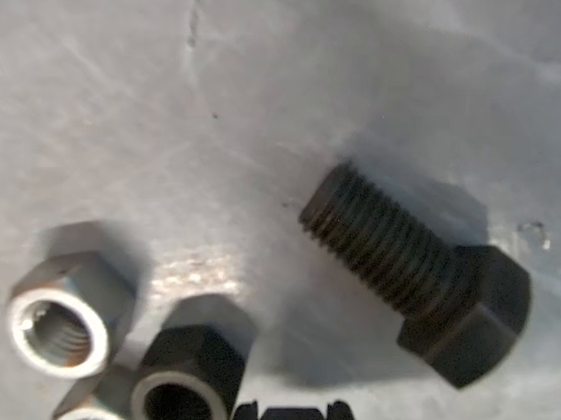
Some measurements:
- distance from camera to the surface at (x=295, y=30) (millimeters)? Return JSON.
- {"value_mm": 79}
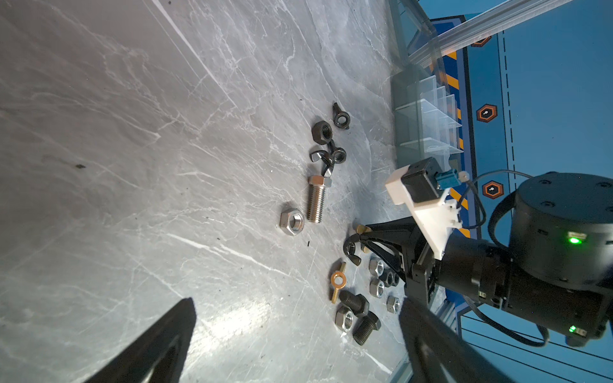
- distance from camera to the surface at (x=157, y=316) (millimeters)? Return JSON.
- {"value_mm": 149}
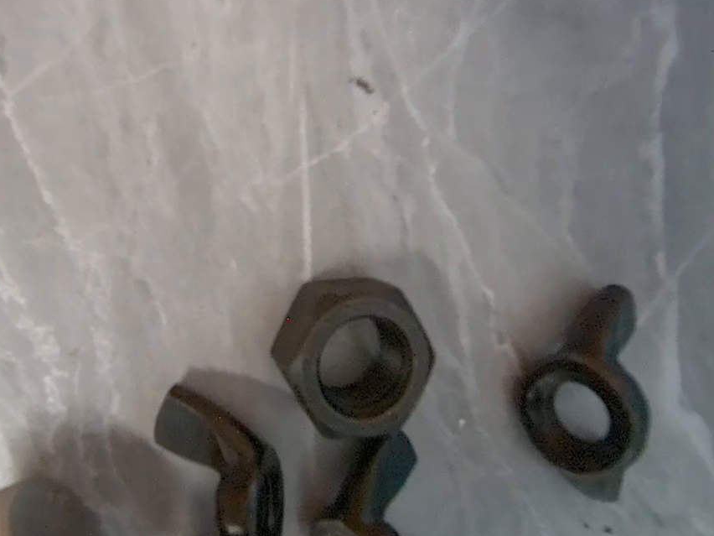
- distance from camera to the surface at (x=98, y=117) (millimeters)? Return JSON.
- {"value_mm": 88}
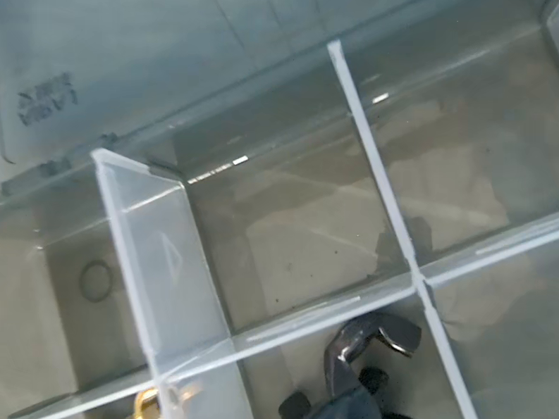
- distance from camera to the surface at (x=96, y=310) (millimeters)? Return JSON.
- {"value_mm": 199}
